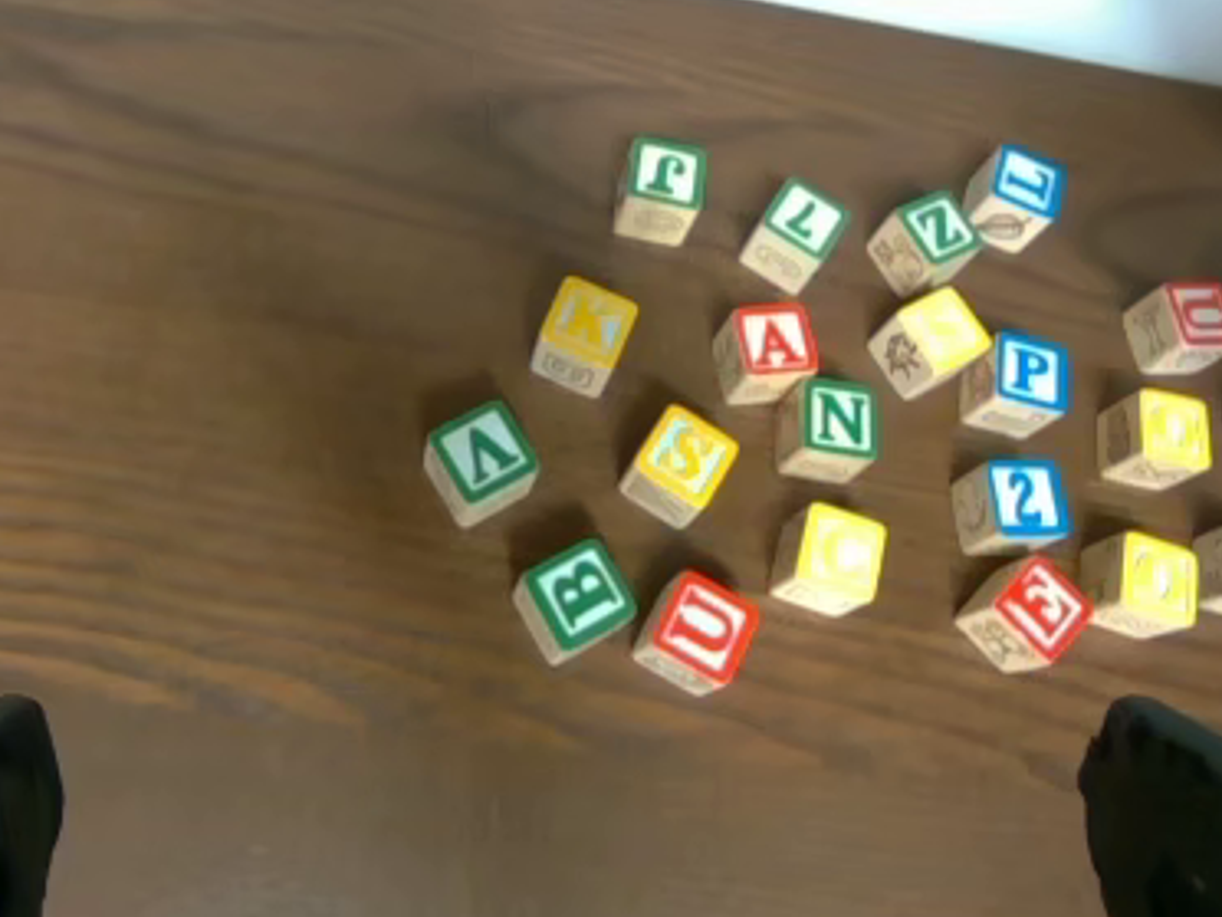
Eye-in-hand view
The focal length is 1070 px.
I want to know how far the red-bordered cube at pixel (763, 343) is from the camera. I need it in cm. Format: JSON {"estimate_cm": 41.0}
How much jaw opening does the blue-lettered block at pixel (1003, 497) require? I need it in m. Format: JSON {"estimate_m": 0.039}
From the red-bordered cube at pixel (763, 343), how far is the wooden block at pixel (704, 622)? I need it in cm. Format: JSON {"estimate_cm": 11.1}
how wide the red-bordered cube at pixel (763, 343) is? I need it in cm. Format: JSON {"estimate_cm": 3.8}
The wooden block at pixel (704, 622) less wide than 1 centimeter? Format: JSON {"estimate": false}
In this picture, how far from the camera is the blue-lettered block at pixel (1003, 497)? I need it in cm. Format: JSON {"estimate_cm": 40.1}
